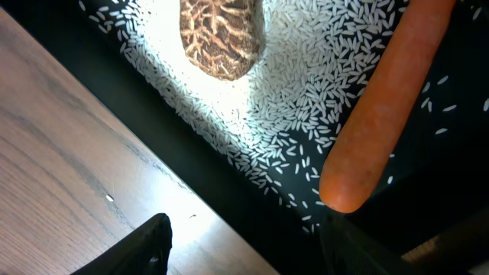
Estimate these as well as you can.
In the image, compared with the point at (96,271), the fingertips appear higher.
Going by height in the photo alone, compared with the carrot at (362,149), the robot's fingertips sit lower.
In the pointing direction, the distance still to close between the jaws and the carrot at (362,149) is 5 cm.
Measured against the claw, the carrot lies right.
